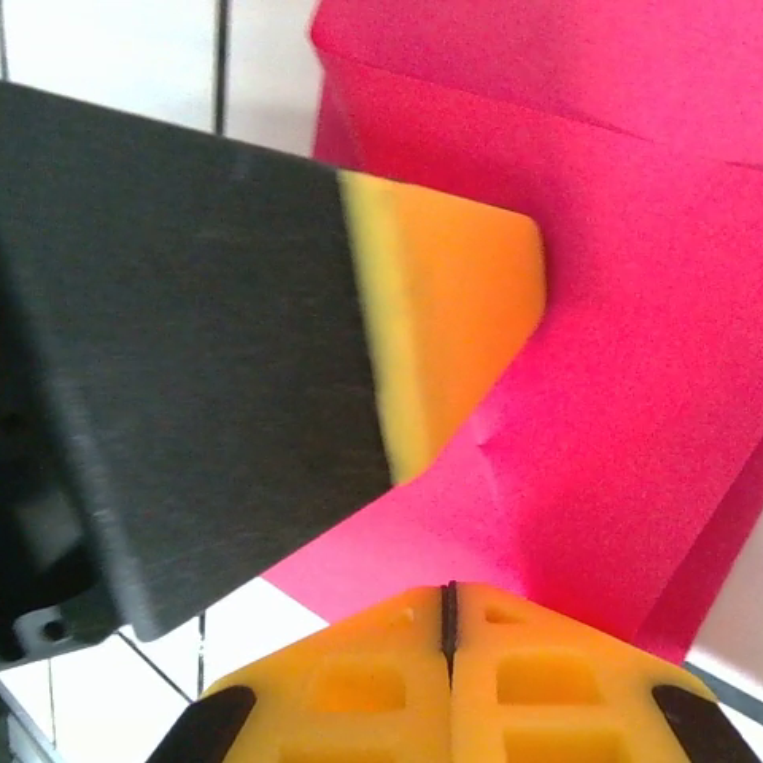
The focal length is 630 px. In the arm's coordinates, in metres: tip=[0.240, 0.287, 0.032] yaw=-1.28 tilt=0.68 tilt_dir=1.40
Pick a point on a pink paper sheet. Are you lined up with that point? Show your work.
Pink paper sheet: pixel (703, 277)
Where the gripper would land, going straight down: (521, 564)
Gap right in the image ≈ 0.028 m
Gap up in the image ≈ 0.049 m
Image right, in the arm's axes = (cos(yaw), sin(yaw)) = (cos(-1.28), sin(-1.28)) = (0.287, -0.958)
Image up, in the arm's axes = (-sin(yaw), cos(yaw)) = (0.958, 0.287)
Move = gap right × image right + gap up × image up = 0.028 × (0.287, -0.958) + 0.049 × (0.958, 0.287) = (0.055, -0.013) m
Target = tip + move = (0.240, 0.287) + (0.055, -0.013) = (0.295, 0.274) m
Distance to move = √(0.055² + (-0.013)²) = 0.057 m
Lined up (within 0.02 m)? 0.057 ≥ 0.02, so no
